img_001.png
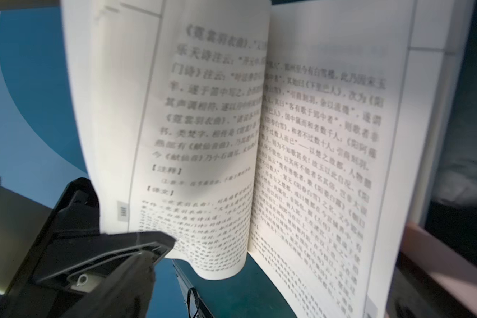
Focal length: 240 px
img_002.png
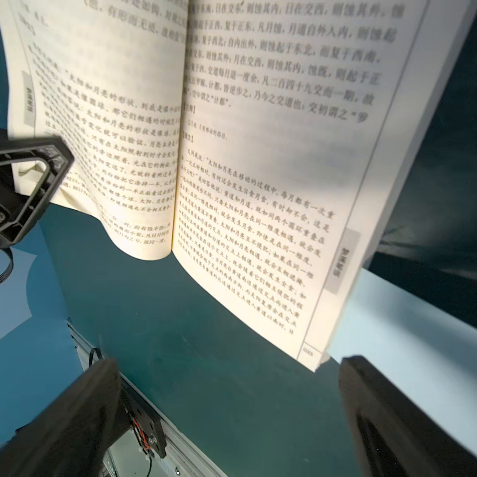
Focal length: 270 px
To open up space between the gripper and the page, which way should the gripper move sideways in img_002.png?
left
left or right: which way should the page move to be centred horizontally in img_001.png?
left
